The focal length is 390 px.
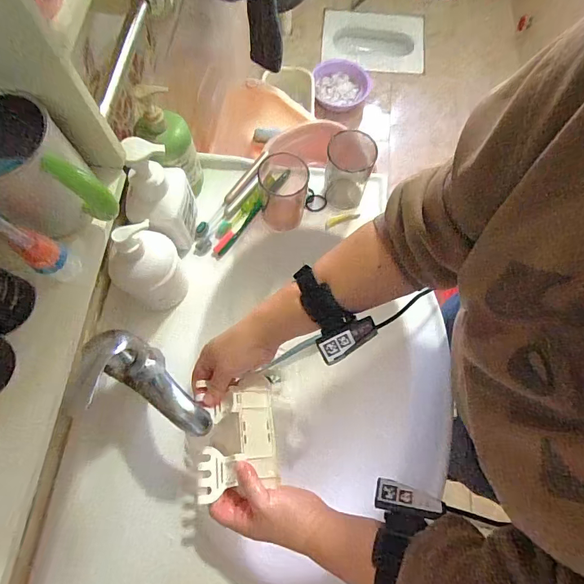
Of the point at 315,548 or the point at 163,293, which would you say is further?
the point at 163,293

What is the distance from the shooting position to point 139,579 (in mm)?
433

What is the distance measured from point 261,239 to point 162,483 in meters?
0.342

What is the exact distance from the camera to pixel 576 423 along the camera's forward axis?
8.90 inches

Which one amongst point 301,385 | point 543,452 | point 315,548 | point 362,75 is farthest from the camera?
point 362,75

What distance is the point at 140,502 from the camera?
0.459 metres

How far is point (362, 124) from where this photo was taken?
1.631m

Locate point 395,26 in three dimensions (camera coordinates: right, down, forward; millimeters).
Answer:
(494, -1267, 1861)

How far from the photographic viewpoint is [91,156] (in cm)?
33.0

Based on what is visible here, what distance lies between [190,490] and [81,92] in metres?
0.432

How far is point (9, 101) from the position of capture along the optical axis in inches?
10.48

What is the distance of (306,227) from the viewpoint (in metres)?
0.577

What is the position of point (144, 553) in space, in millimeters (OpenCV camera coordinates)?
(-168, 298, 443)

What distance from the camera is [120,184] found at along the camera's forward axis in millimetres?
355

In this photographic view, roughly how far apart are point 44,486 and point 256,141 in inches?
28.04

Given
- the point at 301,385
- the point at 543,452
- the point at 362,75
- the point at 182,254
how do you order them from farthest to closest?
the point at 362,75 > the point at 301,385 > the point at 182,254 > the point at 543,452

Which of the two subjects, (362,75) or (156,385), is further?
(362,75)

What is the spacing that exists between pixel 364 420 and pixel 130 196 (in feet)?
1.467

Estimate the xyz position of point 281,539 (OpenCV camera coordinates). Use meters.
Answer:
(-0.011, 0.247, 0.389)

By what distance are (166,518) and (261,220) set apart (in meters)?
0.403

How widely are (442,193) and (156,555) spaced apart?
0.489 metres

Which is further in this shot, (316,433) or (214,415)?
(316,433)

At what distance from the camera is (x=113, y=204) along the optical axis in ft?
0.962
